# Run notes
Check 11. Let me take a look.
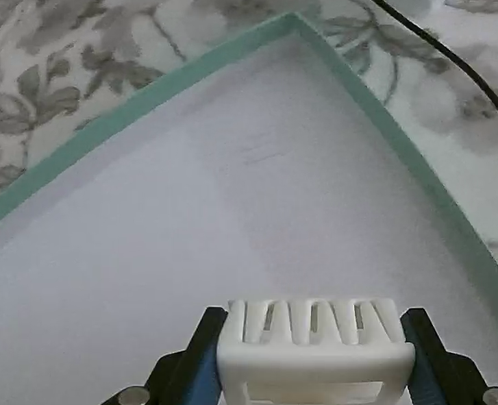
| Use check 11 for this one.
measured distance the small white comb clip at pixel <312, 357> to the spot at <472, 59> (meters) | 0.171 |
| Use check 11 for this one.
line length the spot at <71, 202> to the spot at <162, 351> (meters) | 0.091 |
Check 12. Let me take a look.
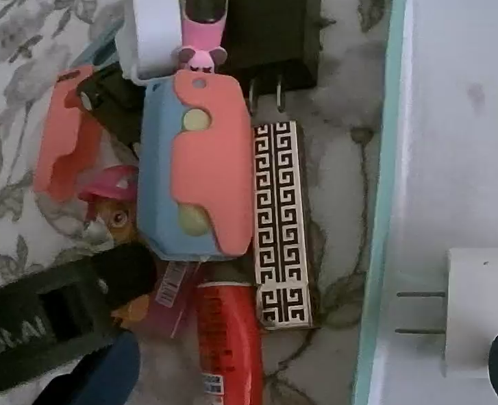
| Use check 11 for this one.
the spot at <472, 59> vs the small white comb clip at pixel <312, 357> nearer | small white comb clip at pixel <312, 357> |
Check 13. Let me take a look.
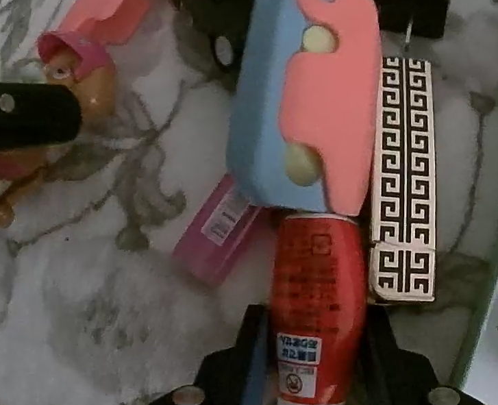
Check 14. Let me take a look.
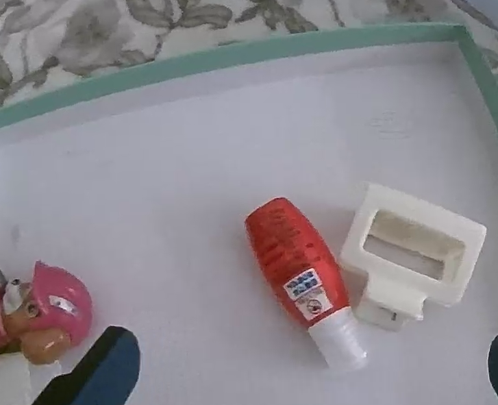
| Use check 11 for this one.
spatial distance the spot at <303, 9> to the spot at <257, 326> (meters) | 0.178 |
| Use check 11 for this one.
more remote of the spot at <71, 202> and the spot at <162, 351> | spot at <71, 202> |
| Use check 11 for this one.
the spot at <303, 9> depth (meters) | 0.216 |
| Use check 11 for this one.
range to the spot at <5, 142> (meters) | 0.239 |
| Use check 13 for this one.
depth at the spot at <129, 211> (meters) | 0.151 |
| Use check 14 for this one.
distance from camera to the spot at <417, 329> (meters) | 0.162 |
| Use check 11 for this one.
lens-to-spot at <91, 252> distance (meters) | 0.196 |
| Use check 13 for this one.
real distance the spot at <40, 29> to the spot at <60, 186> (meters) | 0.096 |
